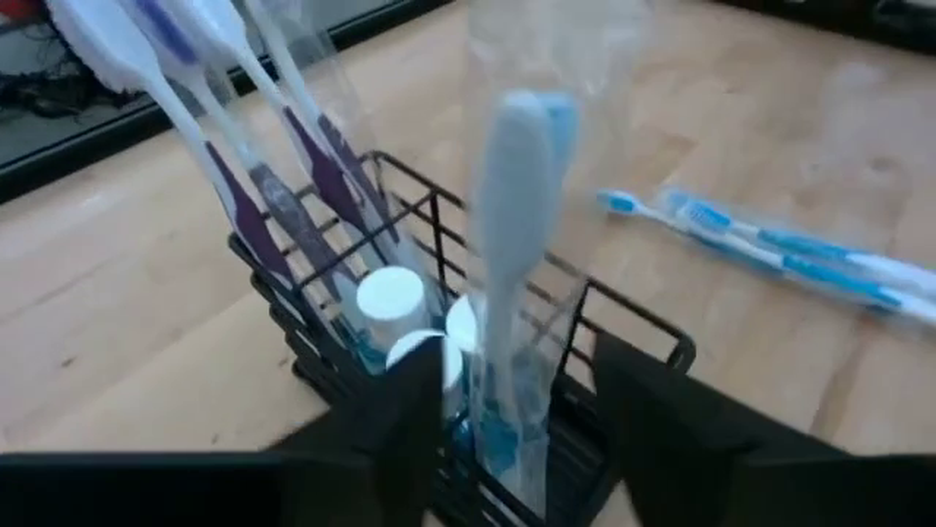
Prompt: In the gripper's own frame, what is the left/right and up/down move toward the toothbrush located at (209, 21)?
Options: right 0.091 m, up 0.077 m | right 0.091 m, down 0.077 m | left 0.091 m, down 0.077 m | left 0.091 m, up 0.077 m
Response: left 0.091 m, up 0.077 m

Prompt: How much more must the gripper move forward for its fingers to be level with the toothbrush located at (209, 21)?
Options: 0.031 m | 0.131 m | 0.015 m | 0.064 m
Response: 0.064 m

